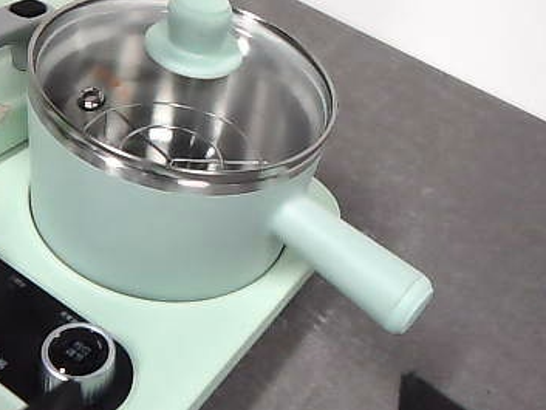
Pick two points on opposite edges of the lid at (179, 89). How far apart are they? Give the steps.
Physical size ≈ 15.7 cm
Opposite edges: (30, 89), (333, 89)
Apparent size = 333 - 30 = 303 px
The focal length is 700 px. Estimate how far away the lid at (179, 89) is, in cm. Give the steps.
Distance = focal length × physical size / apparent size = 700 × 15.7 / 303 = 36.3 cm
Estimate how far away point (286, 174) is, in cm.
33.1
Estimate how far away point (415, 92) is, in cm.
68.8
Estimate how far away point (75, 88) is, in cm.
37.2
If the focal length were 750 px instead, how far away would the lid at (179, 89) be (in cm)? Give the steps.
Distance = focal length × physical size / apparent size = 750 × 15.7 / 303 = 38.9 cm
